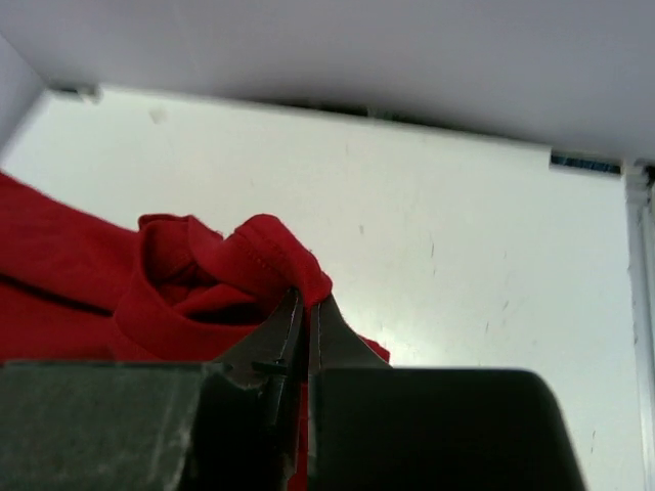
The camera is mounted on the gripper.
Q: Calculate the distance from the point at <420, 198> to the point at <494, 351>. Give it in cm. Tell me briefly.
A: Estimated: 24.5 cm.
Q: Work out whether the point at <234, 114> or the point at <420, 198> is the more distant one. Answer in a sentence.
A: That would be the point at <234, 114>.
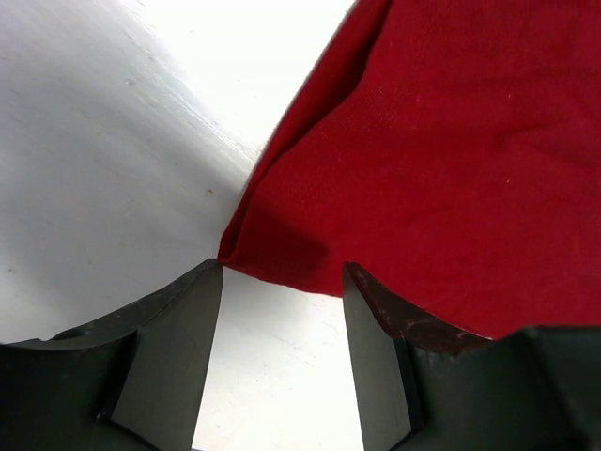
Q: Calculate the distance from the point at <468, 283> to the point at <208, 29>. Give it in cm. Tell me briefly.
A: Estimated: 19.3 cm.
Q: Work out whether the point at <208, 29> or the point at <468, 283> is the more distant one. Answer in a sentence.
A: That would be the point at <468, 283>.
